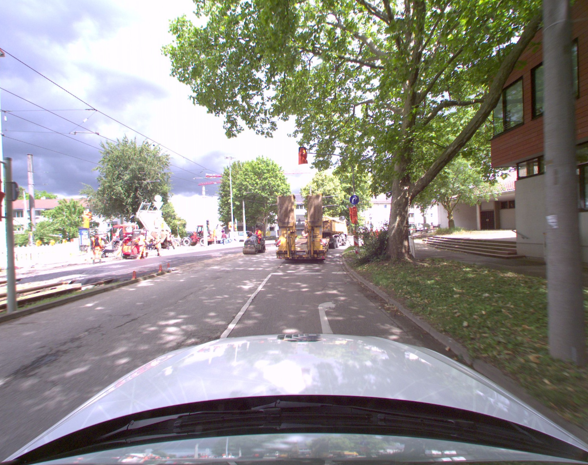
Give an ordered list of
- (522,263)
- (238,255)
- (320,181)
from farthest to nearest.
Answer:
(320,181), (238,255), (522,263)

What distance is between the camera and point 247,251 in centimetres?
1979

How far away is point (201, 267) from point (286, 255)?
410cm

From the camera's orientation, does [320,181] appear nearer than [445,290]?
No

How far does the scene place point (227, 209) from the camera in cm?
4977

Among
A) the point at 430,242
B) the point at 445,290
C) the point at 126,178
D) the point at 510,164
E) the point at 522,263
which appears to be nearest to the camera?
the point at 445,290

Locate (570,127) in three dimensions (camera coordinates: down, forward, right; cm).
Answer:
(-101, 259, 268)

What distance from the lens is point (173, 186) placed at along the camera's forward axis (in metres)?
50.4

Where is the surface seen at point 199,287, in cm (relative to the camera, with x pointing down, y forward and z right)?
(161, 791, -281)

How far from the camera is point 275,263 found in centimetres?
1392

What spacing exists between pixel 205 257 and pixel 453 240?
16.9 meters

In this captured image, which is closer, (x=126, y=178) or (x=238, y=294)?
(x=238, y=294)

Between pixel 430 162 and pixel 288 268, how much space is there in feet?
23.4

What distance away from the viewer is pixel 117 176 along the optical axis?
152 ft

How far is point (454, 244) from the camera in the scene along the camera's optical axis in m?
17.3

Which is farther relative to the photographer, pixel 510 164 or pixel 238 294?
pixel 510 164

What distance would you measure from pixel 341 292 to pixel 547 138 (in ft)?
16.4

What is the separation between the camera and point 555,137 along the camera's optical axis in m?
2.65

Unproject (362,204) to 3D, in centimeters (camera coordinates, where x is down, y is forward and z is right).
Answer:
(-646, 6356, 1631)

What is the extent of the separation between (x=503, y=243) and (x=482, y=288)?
1016 centimetres

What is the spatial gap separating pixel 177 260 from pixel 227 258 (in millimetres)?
2955

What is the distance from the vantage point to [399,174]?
997cm

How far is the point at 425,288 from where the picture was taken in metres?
5.92
